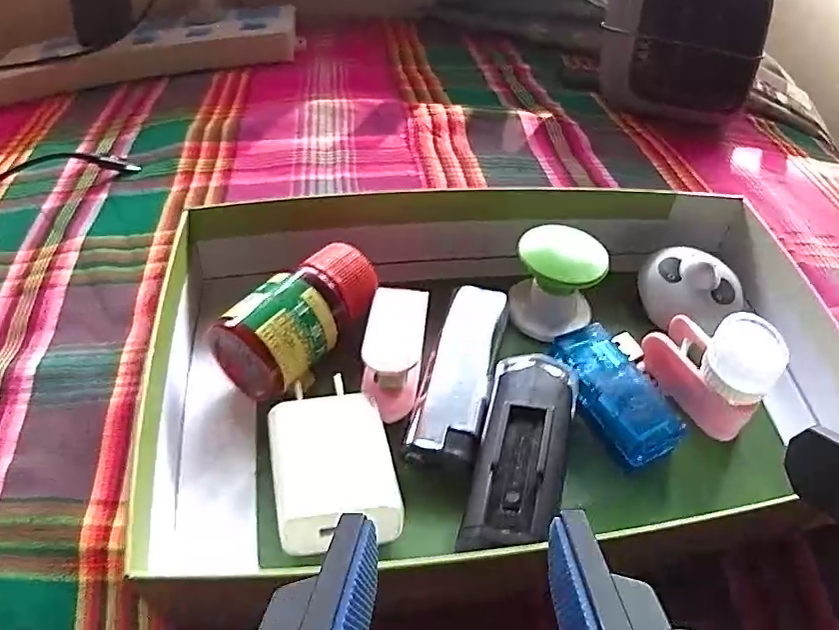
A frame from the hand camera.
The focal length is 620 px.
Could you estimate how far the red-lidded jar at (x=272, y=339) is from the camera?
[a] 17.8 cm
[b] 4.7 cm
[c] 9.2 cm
a
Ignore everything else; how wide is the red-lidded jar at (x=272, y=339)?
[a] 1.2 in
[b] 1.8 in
a
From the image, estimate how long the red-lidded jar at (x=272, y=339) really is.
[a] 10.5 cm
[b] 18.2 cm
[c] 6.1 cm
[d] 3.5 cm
c
